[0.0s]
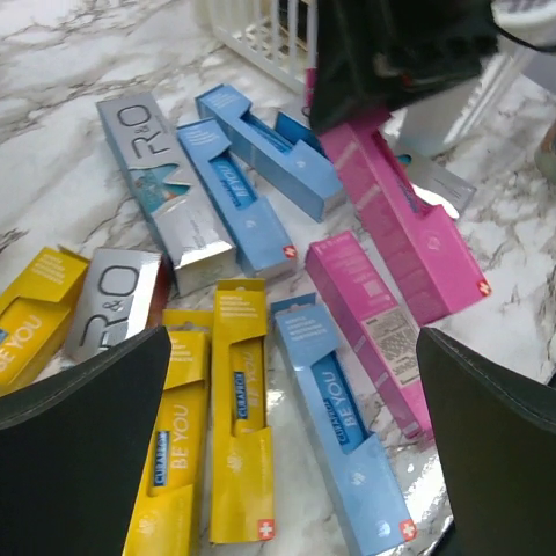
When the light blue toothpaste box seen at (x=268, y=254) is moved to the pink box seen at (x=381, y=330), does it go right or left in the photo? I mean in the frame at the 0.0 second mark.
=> right
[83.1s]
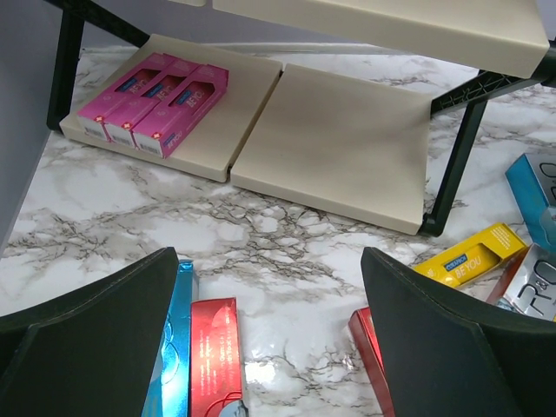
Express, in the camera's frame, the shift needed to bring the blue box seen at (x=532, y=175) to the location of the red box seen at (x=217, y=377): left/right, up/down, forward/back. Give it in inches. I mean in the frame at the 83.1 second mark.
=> left: 14.4, down: 7.0 and back: 6.0
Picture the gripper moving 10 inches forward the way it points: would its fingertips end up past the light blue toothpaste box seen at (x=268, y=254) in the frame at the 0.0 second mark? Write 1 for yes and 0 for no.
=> 1
